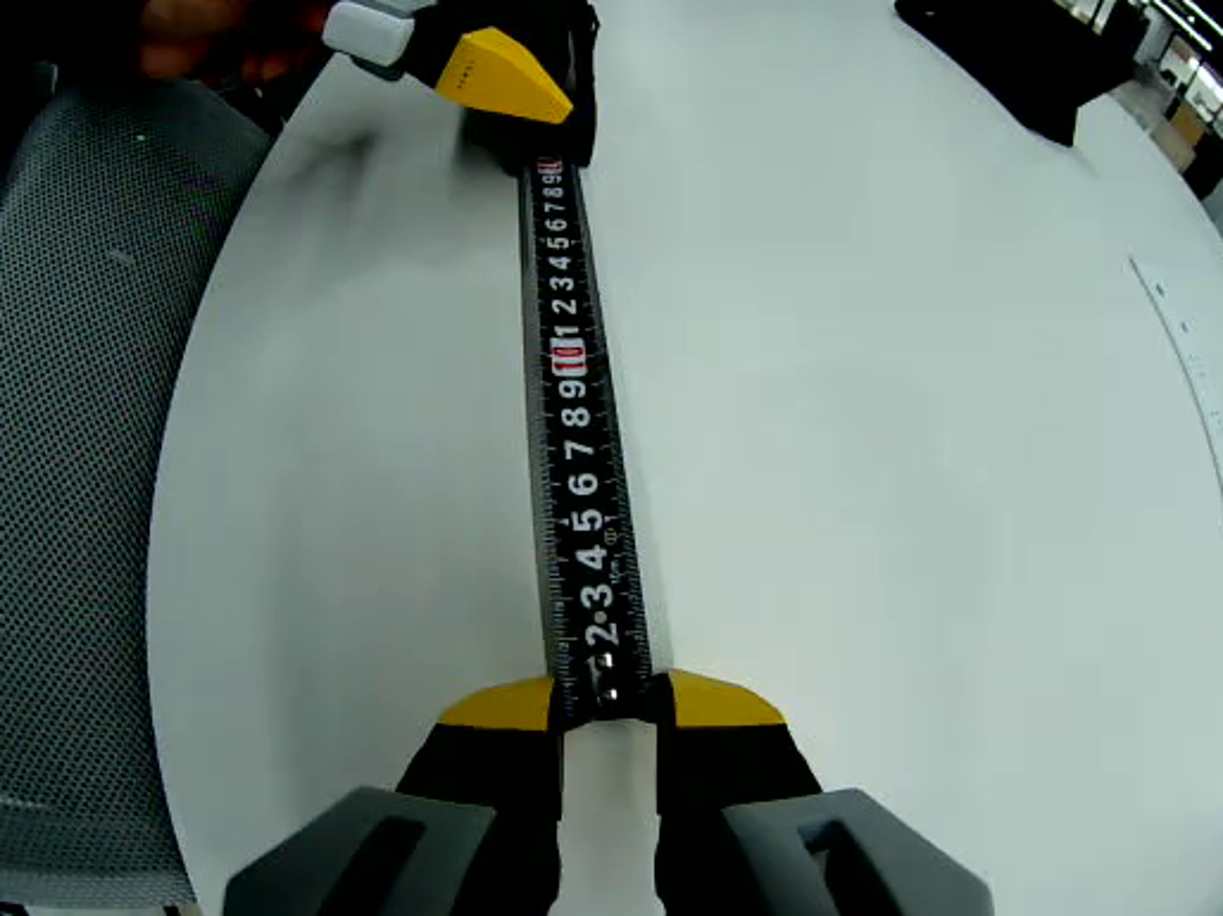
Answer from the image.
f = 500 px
How far from the camera would you say the tape measure seen at (x=584, y=522) is?
approx. 121 millimeters
Would you mind estimating how wide the tape measure seen at (x=584, y=522) is?
approx. 23 millimeters
